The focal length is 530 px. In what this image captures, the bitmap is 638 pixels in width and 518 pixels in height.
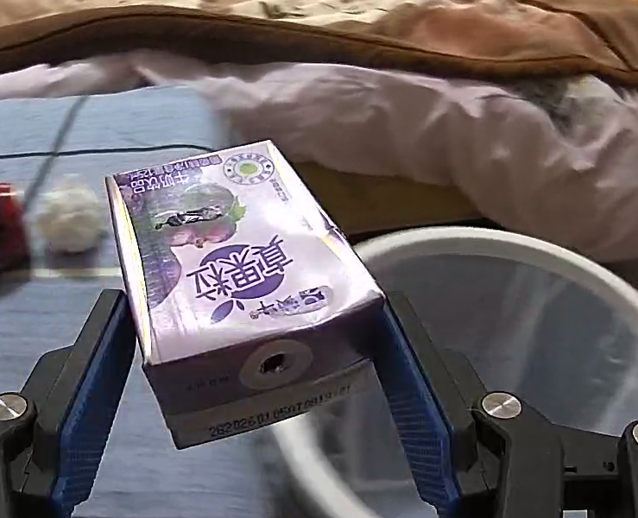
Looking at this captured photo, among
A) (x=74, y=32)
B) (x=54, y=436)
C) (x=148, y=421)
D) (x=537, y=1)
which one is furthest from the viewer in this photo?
(x=537, y=1)

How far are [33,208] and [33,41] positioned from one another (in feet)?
1.447

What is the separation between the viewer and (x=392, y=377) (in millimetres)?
107

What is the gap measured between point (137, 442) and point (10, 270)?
0.142m

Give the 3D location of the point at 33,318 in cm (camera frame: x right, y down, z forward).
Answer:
(-14.9, 3.6, 25.2)

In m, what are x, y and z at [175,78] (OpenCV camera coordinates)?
(-0.184, -0.231, 0.642)

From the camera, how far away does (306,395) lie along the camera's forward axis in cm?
12.2

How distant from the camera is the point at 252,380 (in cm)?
11.0

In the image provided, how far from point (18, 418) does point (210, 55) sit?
2.197 feet

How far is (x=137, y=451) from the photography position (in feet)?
0.672

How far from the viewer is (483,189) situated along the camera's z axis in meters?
0.770

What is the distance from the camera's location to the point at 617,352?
30.5 cm

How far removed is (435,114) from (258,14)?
43.5 centimetres

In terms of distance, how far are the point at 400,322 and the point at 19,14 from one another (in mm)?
985

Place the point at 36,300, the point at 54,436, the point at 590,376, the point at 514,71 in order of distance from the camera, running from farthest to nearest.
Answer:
the point at 514,71
the point at 590,376
the point at 36,300
the point at 54,436

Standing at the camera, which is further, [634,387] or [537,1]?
[537,1]

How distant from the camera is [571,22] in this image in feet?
2.968

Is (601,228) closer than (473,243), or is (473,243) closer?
(473,243)

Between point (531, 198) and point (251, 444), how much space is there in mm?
685

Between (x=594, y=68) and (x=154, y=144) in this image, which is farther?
(x=594, y=68)

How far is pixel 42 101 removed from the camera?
46.9 cm

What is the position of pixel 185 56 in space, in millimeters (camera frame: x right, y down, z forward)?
(-177, -270, 660)

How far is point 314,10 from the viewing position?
1014 millimetres
